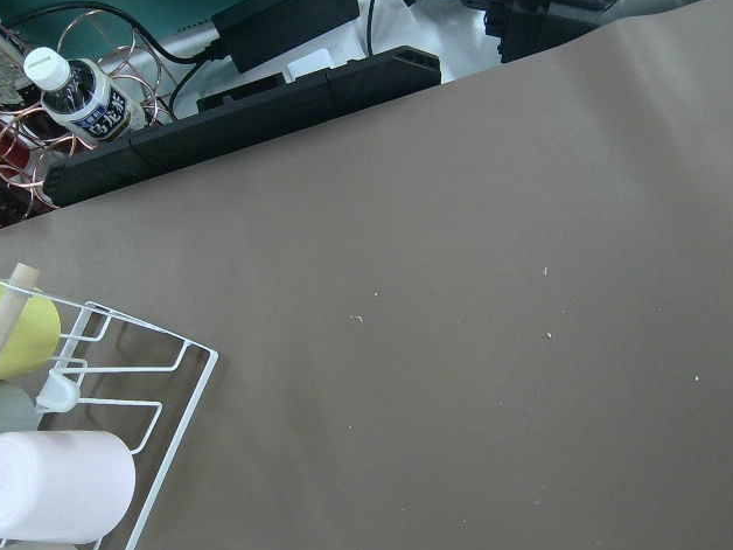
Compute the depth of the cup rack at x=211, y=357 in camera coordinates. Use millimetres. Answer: About 468 millimetres
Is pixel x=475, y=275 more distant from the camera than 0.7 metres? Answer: No
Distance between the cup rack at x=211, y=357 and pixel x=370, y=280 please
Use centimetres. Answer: About 15.3 centimetres
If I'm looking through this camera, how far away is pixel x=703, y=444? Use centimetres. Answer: About 41.9 centimetres
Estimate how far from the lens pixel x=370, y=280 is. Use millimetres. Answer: About 479 millimetres
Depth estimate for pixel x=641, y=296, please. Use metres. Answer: About 0.453 metres
